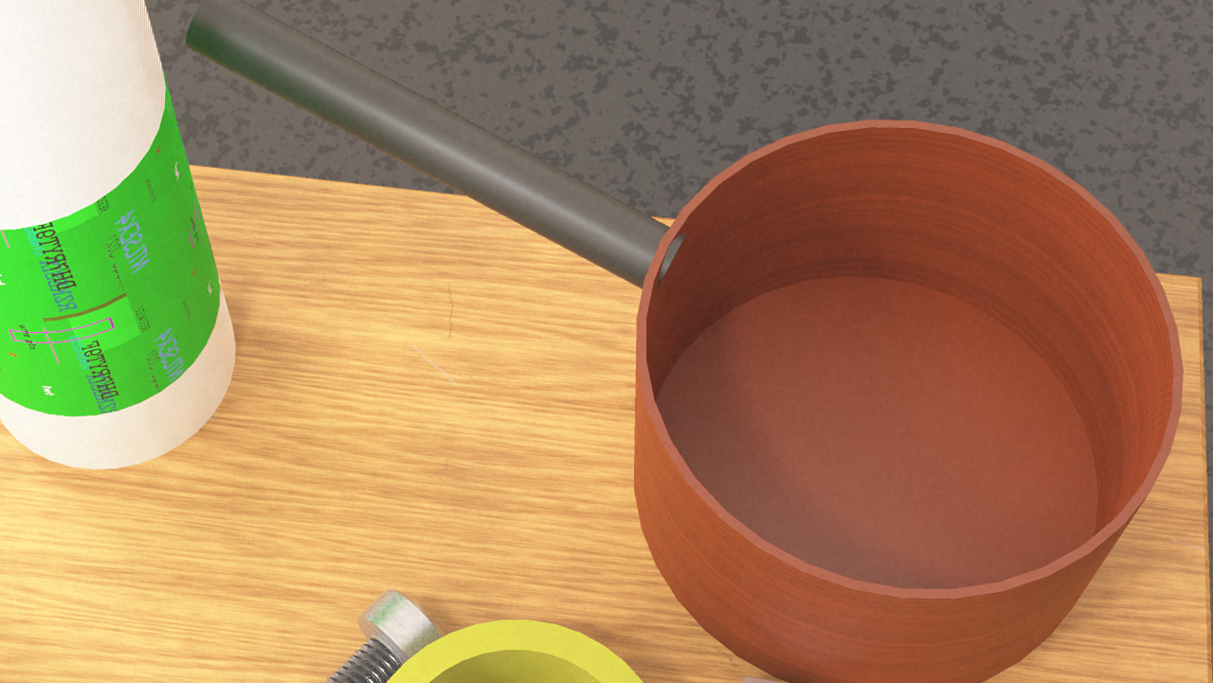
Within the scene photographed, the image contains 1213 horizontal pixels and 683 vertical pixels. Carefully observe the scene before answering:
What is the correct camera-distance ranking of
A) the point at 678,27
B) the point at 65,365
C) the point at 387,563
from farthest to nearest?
the point at 678,27, the point at 387,563, the point at 65,365

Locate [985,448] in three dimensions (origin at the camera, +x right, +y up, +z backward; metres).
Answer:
(0.133, -0.037, -0.728)

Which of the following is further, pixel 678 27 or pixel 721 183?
pixel 678 27

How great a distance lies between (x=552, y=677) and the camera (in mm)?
658

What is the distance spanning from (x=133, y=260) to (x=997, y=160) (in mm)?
281

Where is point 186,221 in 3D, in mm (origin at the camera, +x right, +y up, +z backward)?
(-131, 38, -648)

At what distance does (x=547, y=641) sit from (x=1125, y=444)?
0.21 meters

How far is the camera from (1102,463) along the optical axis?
71.6 cm

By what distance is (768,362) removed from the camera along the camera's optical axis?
2.438 ft

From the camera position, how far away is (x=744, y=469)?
0.72 m

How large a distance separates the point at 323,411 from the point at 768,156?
0.603 feet

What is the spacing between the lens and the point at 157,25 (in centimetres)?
171.5

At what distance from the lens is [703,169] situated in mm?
1657

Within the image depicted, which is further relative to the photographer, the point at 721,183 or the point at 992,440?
the point at 992,440

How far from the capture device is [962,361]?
2.444 feet

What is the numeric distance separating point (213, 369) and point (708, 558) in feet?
0.62

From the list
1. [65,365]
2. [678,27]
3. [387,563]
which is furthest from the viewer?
[678,27]

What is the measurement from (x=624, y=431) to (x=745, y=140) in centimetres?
96.4

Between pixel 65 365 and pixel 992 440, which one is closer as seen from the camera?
pixel 65 365

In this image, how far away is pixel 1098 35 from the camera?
1732 millimetres

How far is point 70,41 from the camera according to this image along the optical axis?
536mm

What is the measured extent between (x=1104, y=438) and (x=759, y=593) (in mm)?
154

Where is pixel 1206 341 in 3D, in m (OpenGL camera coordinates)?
(0.460, 0.000, -1.590)
